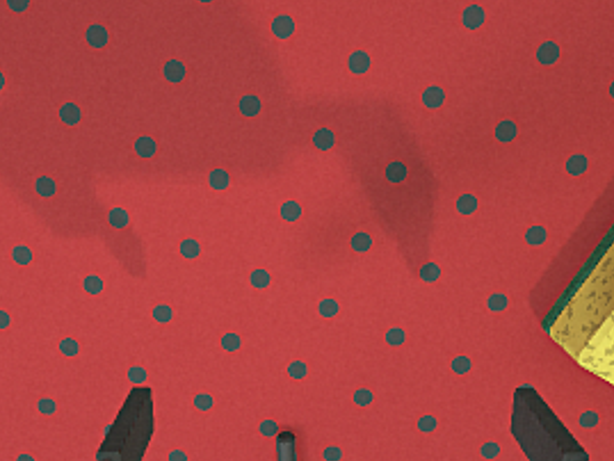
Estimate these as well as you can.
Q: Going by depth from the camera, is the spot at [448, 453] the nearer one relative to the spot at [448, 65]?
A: nope
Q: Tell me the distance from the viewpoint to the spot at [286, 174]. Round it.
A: 20 cm
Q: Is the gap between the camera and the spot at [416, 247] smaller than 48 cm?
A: yep
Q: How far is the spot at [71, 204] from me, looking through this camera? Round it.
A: 20 cm
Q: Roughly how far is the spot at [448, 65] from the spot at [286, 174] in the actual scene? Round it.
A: 7 cm
